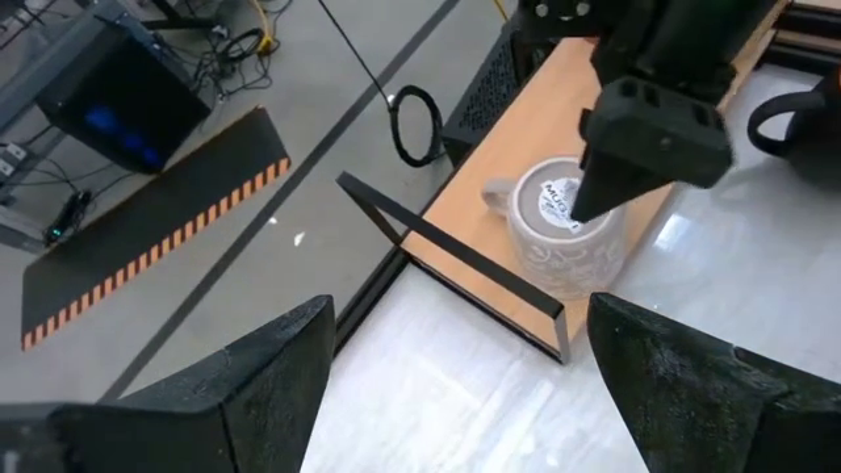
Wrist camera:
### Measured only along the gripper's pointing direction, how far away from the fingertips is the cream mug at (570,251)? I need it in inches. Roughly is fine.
About 8 in along the axis.

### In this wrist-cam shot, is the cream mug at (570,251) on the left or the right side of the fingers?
I'm going with right.

